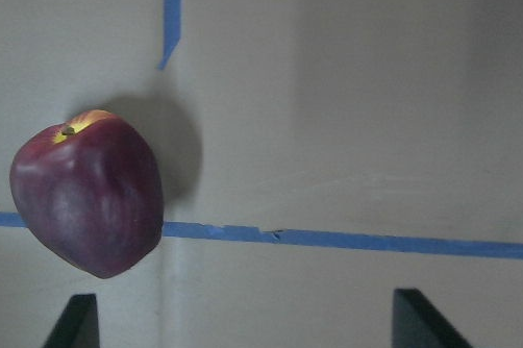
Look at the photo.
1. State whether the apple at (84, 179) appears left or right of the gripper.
Left.
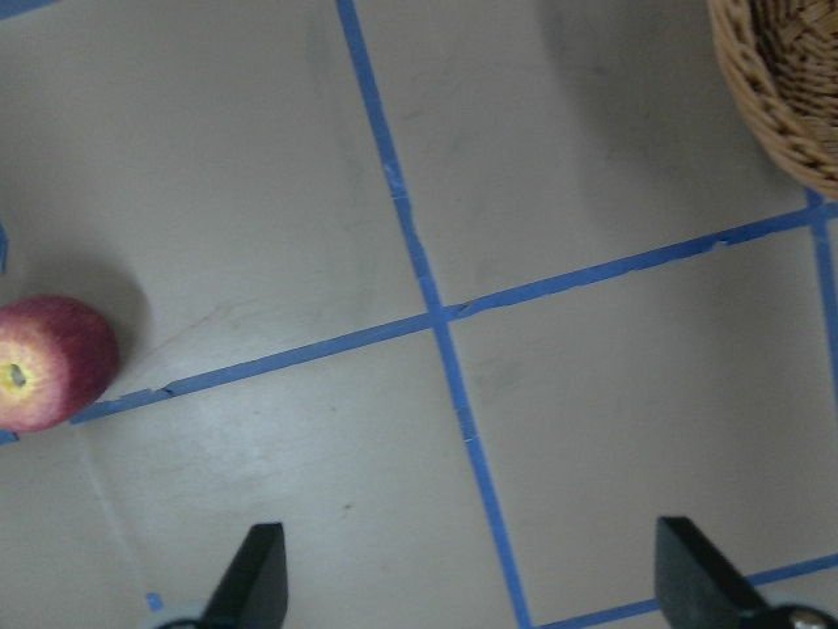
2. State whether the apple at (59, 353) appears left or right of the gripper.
Left.
